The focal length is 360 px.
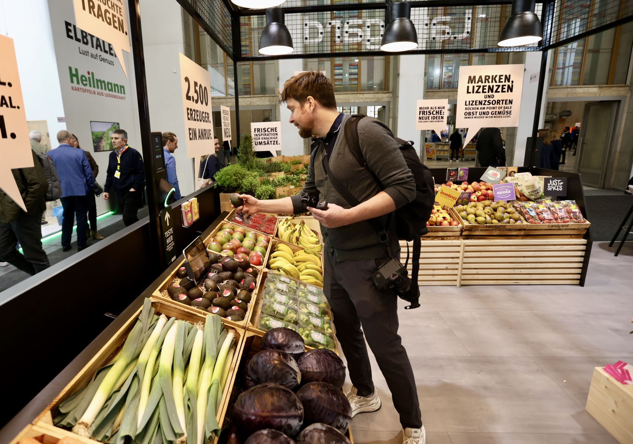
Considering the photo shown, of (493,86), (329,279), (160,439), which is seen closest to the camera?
(160,439)

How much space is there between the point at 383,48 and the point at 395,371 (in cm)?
422

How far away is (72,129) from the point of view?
633cm

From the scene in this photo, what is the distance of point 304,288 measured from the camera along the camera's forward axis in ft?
8.93

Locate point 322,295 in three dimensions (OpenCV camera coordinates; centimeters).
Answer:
(5, 55, 272)

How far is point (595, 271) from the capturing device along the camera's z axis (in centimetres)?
456

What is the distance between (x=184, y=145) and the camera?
867 centimetres

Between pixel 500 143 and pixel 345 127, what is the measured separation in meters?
5.89

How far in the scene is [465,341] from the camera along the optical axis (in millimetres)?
3047

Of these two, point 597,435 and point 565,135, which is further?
point 565,135

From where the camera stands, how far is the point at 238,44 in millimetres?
5059

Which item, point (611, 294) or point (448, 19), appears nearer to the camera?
point (611, 294)

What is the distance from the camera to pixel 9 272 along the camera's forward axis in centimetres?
477

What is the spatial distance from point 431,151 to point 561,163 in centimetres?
406

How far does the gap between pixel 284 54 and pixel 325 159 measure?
387 centimetres

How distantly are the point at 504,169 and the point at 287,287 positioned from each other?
4006mm

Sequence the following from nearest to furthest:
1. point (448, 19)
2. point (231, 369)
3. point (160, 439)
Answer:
1. point (160, 439)
2. point (231, 369)
3. point (448, 19)

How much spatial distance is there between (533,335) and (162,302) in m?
3.01

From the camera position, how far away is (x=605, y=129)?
34.5ft

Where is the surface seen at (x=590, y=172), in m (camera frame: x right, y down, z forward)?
(8.36, -1.52, 11.11)

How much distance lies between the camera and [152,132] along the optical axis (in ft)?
7.33

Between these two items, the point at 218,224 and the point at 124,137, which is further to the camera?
the point at 124,137

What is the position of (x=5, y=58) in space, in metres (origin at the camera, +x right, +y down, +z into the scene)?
(-1.01, -0.53, 1.18)
